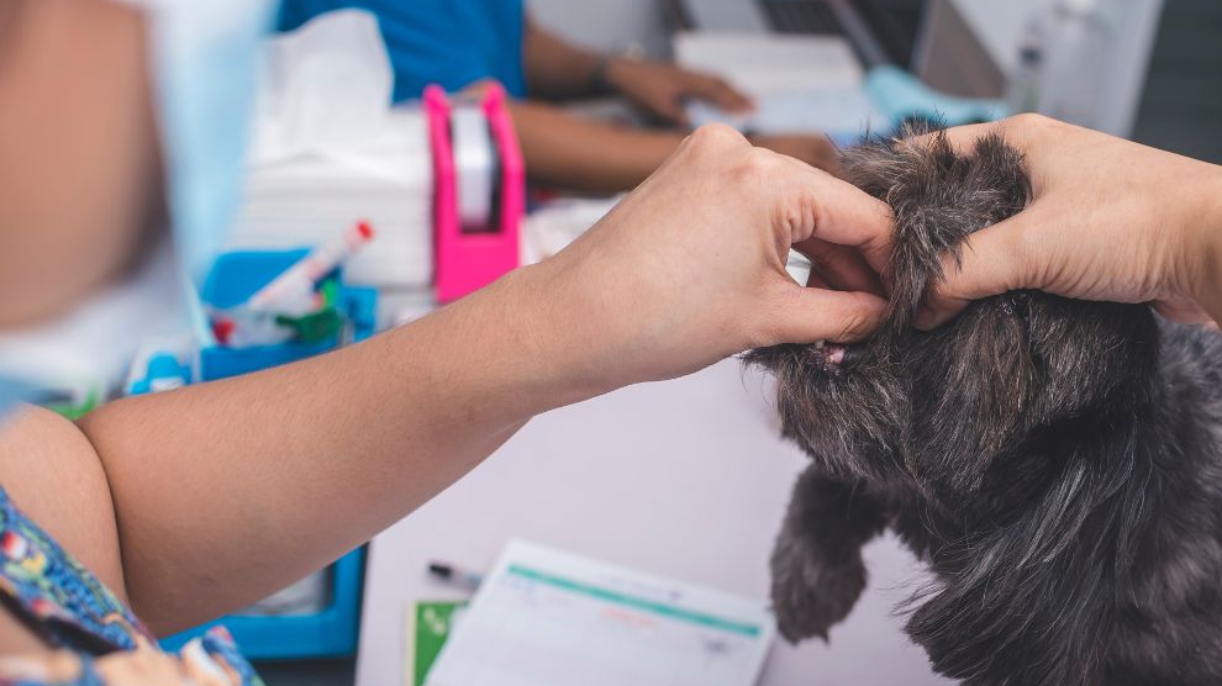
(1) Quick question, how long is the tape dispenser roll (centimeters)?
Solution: 7.2
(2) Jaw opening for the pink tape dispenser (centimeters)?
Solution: 5.2
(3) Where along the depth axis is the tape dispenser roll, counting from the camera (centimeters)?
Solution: 99.1
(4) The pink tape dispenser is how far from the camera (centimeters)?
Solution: 100.3
